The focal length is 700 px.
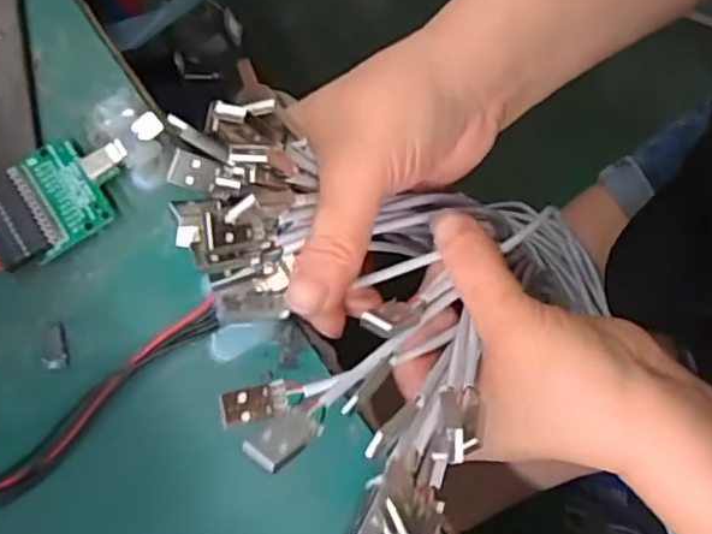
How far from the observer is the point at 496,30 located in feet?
0.83

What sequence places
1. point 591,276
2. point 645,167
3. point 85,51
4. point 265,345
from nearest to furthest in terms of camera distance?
point 265,345 < point 85,51 < point 591,276 < point 645,167

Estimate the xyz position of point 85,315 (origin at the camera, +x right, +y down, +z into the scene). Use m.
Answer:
(-0.094, 0.017, 0.273)

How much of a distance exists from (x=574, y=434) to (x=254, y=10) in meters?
1.12

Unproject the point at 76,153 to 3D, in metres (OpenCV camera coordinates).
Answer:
(-0.099, -0.042, 0.275)

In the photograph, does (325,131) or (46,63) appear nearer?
(325,131)

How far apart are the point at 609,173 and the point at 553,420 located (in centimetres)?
27.2

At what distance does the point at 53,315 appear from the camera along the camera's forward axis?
10.81 inches

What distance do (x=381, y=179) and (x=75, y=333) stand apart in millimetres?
124

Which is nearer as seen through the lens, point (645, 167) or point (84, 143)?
point (84, 143)

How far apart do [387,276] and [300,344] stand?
0.04 m

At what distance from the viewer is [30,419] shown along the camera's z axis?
0.27 meters

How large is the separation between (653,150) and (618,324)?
234mm

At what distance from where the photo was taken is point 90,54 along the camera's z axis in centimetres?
28.7

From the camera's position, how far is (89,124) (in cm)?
28.2

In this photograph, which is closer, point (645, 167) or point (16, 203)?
point (16, 203)

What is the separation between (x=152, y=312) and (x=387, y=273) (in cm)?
8.4

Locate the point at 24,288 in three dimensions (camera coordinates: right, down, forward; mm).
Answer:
(-117, 7, 279)

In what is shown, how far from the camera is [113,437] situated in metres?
0.27

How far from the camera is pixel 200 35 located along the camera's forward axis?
2.948 feet

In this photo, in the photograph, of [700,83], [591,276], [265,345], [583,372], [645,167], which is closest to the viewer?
[583,372]

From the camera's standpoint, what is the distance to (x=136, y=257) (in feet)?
0.89

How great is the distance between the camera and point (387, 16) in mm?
1243
